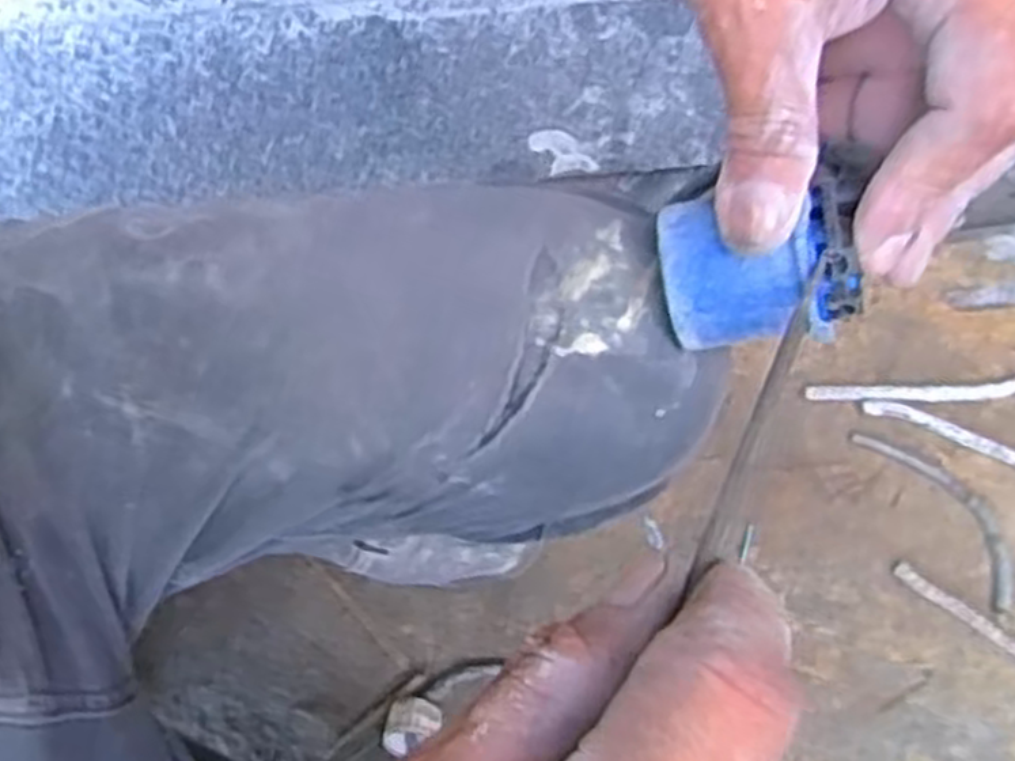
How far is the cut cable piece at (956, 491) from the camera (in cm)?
75.6
